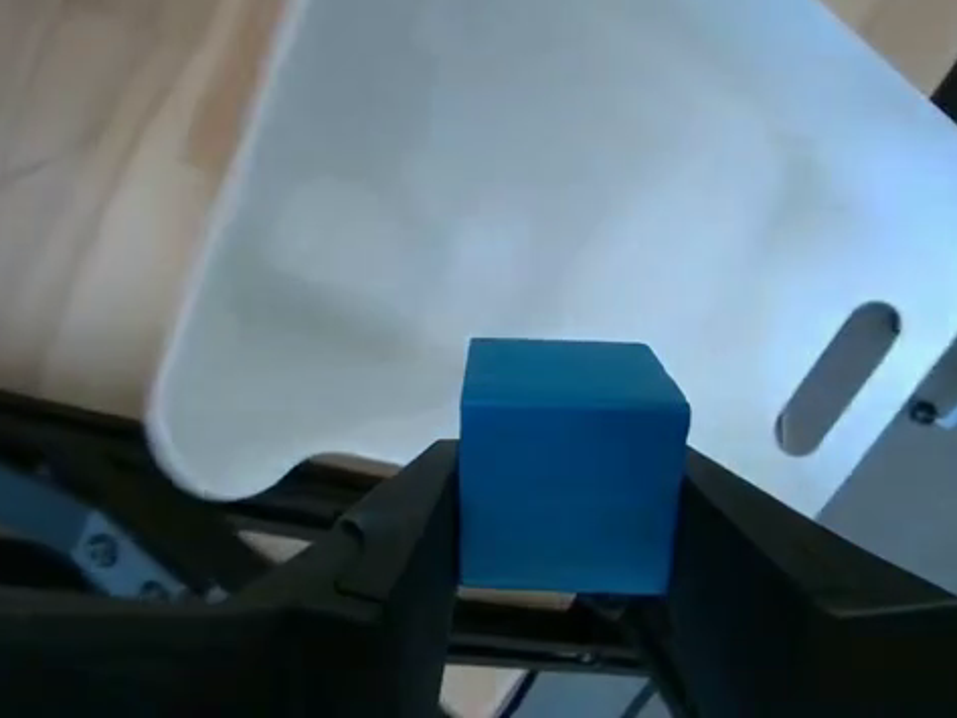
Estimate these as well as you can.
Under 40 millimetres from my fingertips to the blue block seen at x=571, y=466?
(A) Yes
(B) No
A
